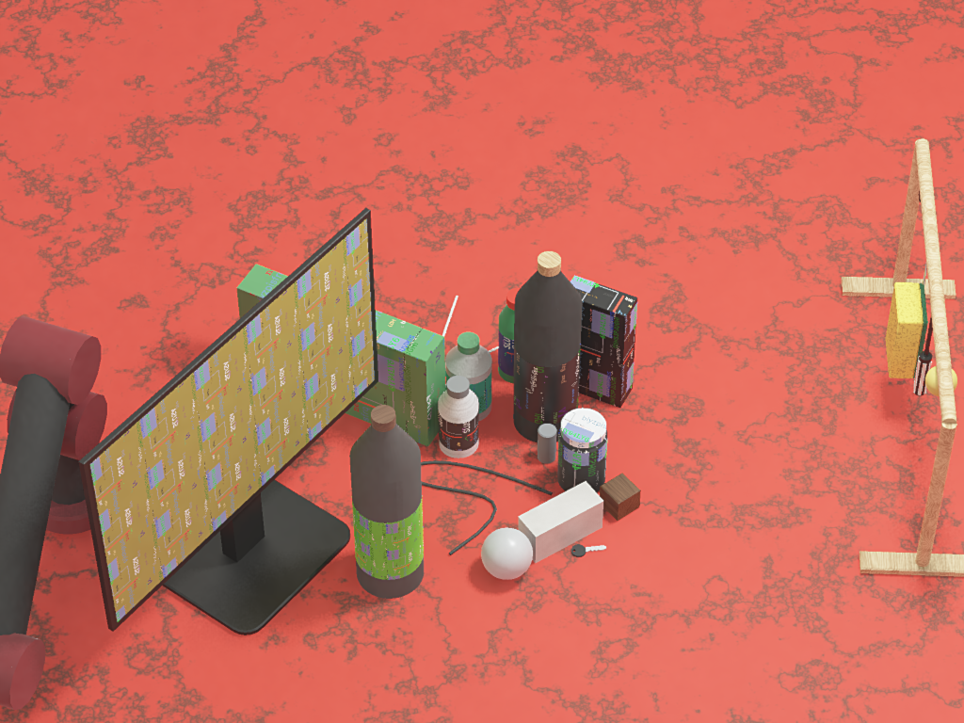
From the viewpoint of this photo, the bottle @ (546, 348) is three hundred forty-five centimetres away.
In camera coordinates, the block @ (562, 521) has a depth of three hundred forty-three centimetres.
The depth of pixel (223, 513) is three hundred thirty-three centimetres.
